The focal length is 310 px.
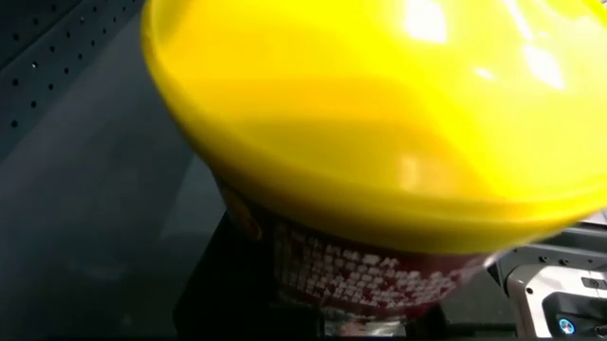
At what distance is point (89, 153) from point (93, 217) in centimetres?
6.8

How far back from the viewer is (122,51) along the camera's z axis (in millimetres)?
369

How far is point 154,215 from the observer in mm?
248

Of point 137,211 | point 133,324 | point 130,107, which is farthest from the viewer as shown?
point 130,107

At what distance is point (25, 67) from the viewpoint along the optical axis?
28.4 cm

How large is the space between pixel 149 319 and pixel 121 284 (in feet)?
0.108

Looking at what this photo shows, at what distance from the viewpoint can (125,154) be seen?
0.281m

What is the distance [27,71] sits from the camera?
28.6cm

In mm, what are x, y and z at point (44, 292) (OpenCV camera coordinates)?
(-173, 78, 212)

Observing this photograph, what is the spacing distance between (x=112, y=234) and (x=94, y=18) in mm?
268

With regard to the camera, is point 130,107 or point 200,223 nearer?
point 200,223

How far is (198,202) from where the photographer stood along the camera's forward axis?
0.846ft

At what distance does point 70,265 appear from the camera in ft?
0.730

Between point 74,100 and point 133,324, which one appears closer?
point 133,324

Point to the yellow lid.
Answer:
[379, 104]

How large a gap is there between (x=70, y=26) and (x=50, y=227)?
0.219 metres

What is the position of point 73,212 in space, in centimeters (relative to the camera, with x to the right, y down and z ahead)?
(-17.9, 2.8, 24.6)

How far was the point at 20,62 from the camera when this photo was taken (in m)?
0.280
